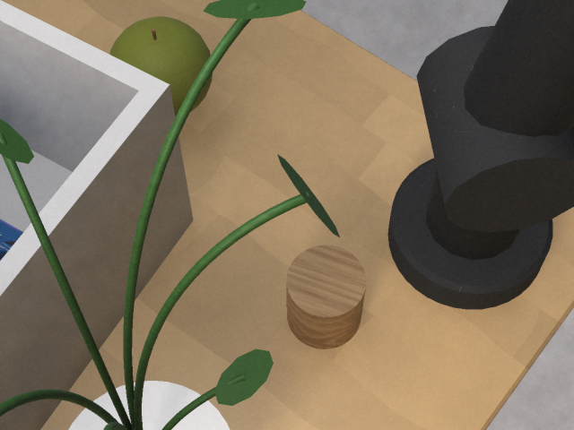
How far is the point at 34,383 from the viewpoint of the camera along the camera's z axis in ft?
2.111

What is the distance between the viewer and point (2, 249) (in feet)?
2.102

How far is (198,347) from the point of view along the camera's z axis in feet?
2.349

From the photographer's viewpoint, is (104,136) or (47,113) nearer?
(104,136)

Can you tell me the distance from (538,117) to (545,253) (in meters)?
0.178

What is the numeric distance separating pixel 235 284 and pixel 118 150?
17.9 cm

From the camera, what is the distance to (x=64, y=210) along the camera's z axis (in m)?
0.574

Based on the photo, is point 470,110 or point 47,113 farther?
point 47,113

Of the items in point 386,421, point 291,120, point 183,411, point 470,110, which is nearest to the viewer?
point 183,411

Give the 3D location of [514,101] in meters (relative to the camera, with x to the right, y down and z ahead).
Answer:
(0.123, -0.062, 0.557)

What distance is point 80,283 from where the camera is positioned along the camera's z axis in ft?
2.082

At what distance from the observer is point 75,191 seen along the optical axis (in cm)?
58.0

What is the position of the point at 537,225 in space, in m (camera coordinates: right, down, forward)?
(0.176, 0.007, 0.722)

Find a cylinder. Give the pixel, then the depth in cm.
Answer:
(325, 296), 67.2 cm

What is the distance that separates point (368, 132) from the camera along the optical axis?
0.802 m

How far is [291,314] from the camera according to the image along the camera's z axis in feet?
2.289

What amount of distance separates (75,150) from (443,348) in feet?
0.977
